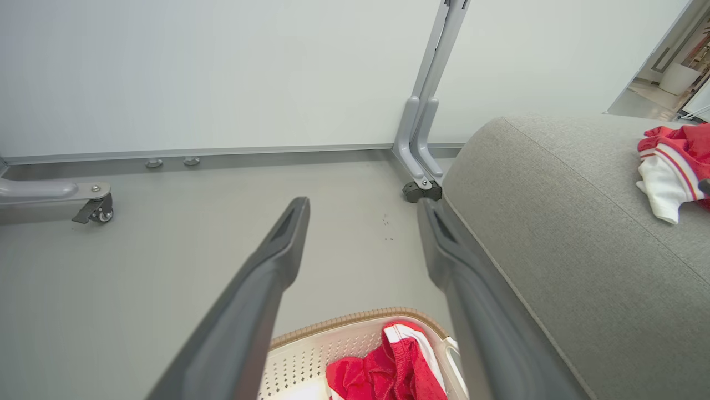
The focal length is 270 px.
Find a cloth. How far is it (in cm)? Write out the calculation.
Pixel: (395, 374)
Opposite edges: (339, 360), (436, 360)
Size in pixels = 436 − 339 = 97 px
Actual size ≈ 13.9 cm
Distance = focal length × actual size / size in pixels = 270 × 13.9 / 97 = 38.7 cm
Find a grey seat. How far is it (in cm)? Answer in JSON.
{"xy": [605, 268], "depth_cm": 35.1}
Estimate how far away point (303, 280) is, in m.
0.54
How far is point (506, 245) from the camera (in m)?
0.49
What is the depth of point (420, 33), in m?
0.65
